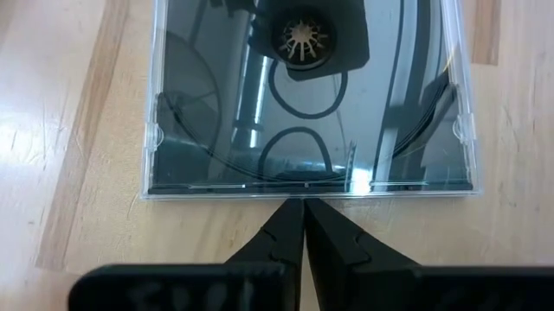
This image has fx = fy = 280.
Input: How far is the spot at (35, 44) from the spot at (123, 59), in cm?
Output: Around 4.5 cm.
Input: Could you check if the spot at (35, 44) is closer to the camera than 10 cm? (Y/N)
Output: N
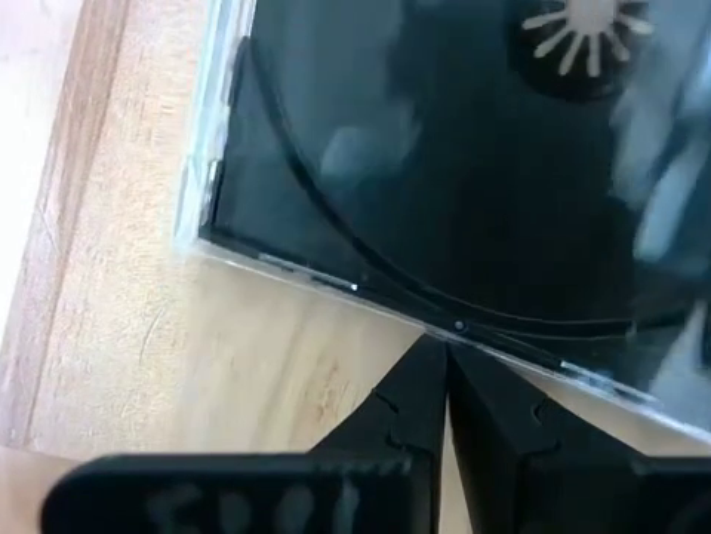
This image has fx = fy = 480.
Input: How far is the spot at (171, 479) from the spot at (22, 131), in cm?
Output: Around 7.0 cm.
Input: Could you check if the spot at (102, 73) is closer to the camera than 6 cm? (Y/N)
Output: N
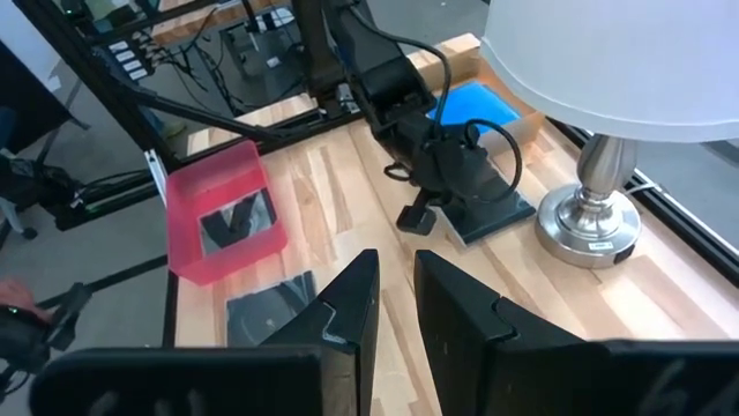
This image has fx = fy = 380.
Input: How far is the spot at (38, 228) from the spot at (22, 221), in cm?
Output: Around 19.7 cm.
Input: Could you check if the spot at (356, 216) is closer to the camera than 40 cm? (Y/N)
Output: N
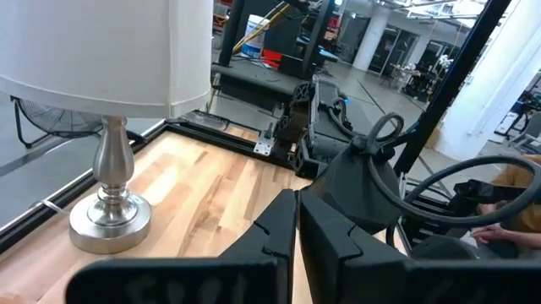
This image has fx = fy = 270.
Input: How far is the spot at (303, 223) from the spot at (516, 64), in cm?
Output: Around 458.7 cm.
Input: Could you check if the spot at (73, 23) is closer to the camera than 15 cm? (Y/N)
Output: N
